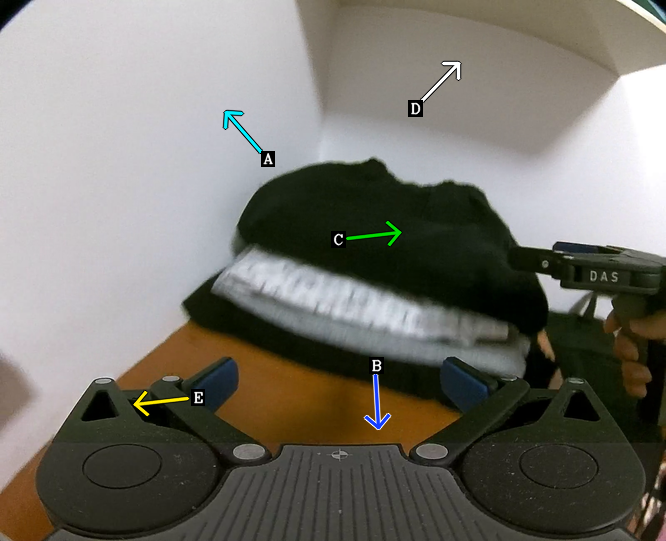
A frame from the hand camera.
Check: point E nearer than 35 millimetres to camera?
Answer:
Nope
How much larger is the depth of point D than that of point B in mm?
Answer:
160 millimetres
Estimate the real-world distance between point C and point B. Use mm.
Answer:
174 millimetres
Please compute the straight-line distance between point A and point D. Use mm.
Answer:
367 millimetres
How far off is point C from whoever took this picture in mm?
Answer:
289 millimetres
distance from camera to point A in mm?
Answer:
270 millimetres
